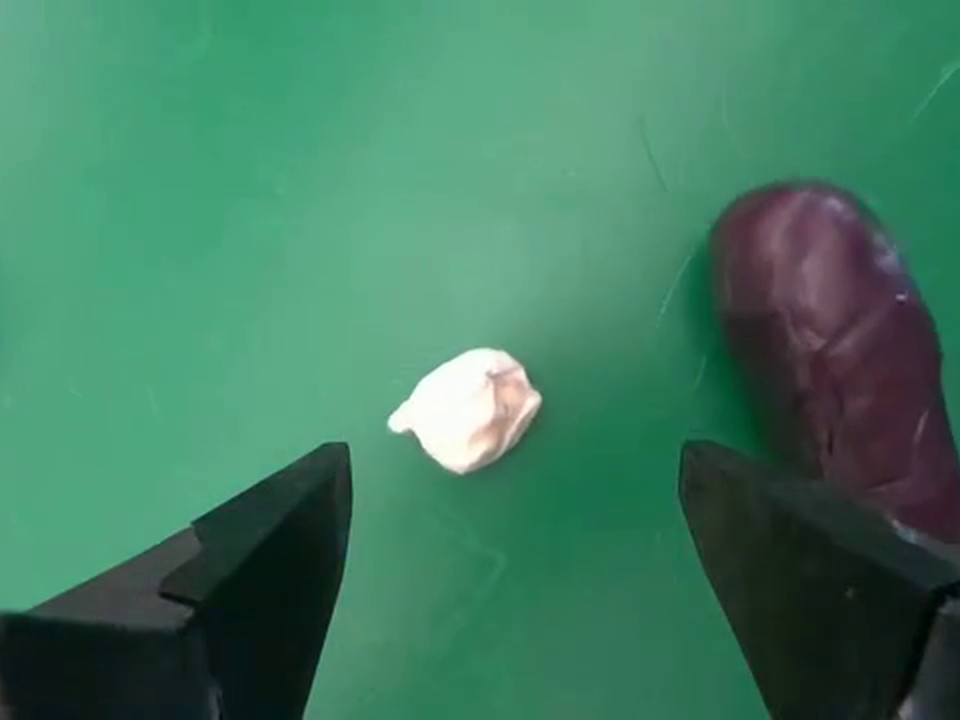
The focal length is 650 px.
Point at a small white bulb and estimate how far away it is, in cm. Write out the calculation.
Pixel: (469, 411)
Endpoints: (430, 455), (514, 359)
Size in pixels = sqrt((514 - 430)^2 + (455 - 359)^2) = 128 px
True size: about 3.4 cm
Distance = focal length * true size / size in pixels = 650 * 3.4 / 128 = 17.3 cm
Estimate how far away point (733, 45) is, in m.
0.18
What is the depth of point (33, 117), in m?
0.21
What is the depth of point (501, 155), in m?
0.19
